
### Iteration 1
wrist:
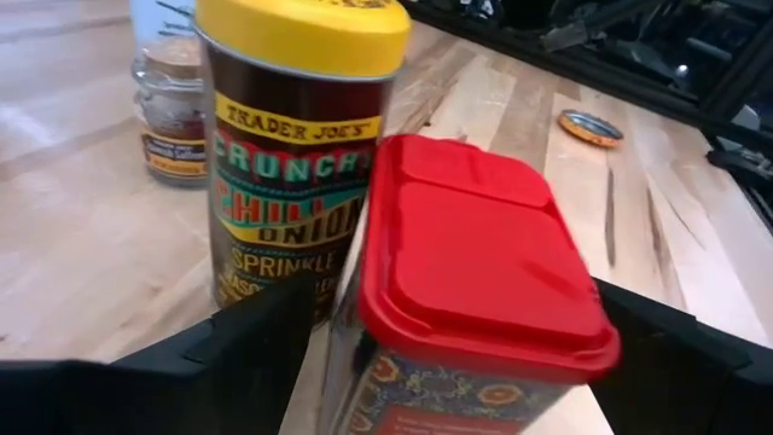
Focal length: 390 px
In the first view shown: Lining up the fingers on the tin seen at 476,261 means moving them 0.6 centimetres right and 2.5 centimetres up.

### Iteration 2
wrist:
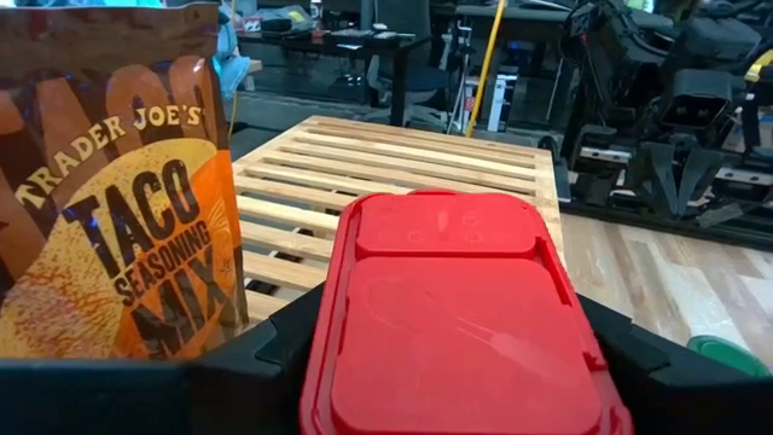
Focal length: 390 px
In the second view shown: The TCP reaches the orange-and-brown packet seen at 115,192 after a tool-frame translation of 7.8 centimetres left, 2.9 centimetres up and 0.4 centimetres back.
